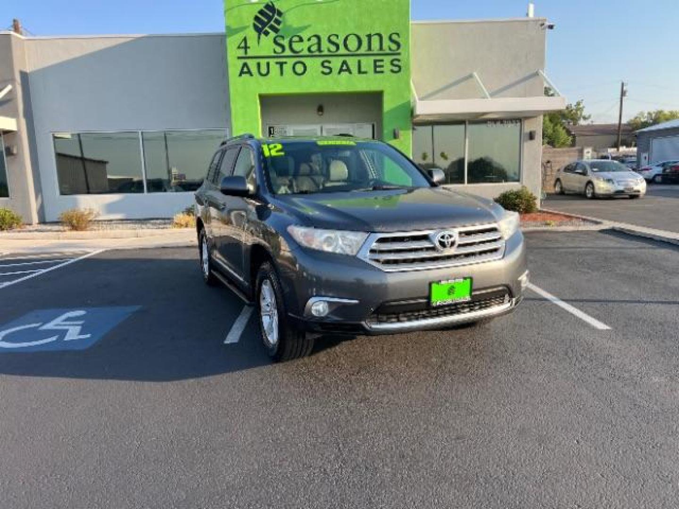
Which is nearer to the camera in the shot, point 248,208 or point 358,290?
point 358,290

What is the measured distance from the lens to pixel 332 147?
531 cm

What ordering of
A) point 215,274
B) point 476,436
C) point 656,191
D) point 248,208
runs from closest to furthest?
point 476,436 → point 248,208 → point 215,274 → point 656,191

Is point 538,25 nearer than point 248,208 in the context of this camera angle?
No

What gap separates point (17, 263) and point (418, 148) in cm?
1042

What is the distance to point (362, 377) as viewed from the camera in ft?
13.3

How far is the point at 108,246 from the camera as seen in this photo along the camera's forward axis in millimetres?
11367

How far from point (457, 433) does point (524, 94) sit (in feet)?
44.7

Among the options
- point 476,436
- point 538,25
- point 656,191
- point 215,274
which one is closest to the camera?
point 476,436

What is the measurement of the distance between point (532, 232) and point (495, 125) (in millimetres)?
4769

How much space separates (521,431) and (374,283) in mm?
1307

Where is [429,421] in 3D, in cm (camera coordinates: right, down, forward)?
(58, 108, 337)

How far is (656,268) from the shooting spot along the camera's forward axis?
297 inches

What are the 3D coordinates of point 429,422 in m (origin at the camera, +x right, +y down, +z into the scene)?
(0.58, 1.08, 3.35)

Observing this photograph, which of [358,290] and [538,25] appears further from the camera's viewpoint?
[538,25]

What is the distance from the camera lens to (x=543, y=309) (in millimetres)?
5699

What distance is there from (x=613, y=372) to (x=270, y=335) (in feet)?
8.97

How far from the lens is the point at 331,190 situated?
4.78 m

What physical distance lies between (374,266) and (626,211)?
577 inches

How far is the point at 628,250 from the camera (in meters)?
9.03

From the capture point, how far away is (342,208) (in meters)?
4.00

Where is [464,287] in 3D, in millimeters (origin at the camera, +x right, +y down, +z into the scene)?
(903, 237, 3777)

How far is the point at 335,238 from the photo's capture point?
3697 millimetres
